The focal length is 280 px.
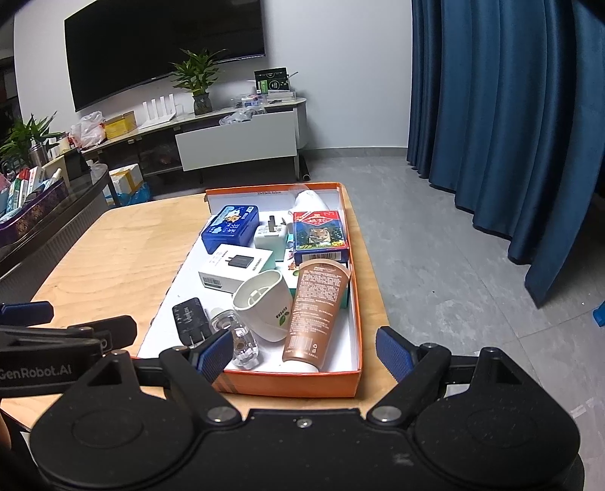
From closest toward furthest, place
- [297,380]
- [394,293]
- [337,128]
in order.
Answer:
[297,380] → [394,293] → [337,128]

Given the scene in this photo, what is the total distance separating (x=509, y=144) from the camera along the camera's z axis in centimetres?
79.4

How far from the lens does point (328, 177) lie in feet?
5.11

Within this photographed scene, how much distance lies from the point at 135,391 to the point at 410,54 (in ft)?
6.42

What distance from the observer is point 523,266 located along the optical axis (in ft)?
2.86

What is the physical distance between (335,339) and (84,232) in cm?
76.3

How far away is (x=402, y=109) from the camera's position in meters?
1.56

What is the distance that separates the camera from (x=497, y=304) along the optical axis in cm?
75.7

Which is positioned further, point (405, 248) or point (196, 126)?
point (196, 126)

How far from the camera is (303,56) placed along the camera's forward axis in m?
1.35

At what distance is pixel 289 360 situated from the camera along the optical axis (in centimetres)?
22.5

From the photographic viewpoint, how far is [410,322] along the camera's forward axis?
749 mm

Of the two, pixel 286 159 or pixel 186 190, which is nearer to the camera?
pixel 186 190

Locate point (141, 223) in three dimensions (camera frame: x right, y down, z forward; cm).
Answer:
(-33.1, -8.5, 50.0)

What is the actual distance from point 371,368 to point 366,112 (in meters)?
1.77

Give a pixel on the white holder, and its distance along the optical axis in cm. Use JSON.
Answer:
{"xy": [267, 306], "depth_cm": 23.6}

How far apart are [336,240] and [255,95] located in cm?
143.2

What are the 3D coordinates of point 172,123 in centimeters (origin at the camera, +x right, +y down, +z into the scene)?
(-73.0, -78.3, 129.3)
